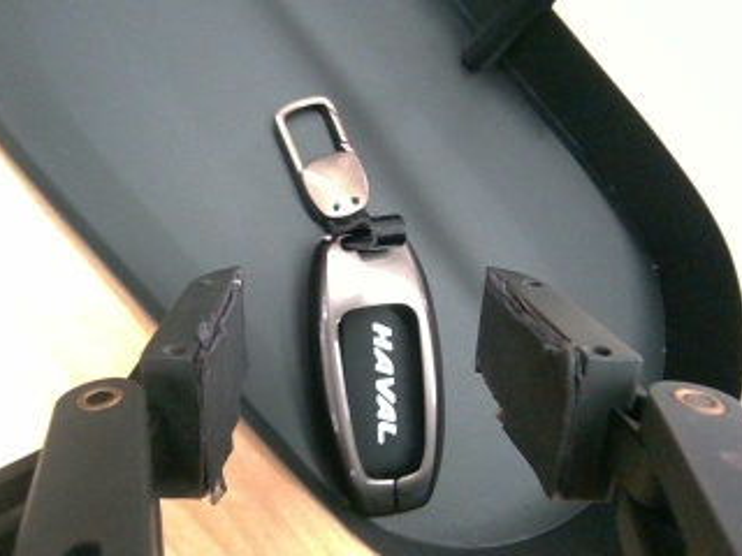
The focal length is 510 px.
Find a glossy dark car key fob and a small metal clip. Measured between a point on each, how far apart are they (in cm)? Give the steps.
Glossy dark car key fob: at (372, 320), depth ≈ 15.5 cm
Small metal clip: at (332, 174), depth ≈ 17.0 cm
Gap in the image plane ≈ 4.9 cm
Depth gap = 17.0 − 15.5 = 1.5 cm
Distance = √(gap in the image plane² + depth gap²) = √(4.9² + 1.5²) = 5.1 cm
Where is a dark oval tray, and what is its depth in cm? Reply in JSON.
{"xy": [126, 93], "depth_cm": 16.4}
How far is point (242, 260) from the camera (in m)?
0.166
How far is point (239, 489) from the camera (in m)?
0.160
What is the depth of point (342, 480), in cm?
15.7
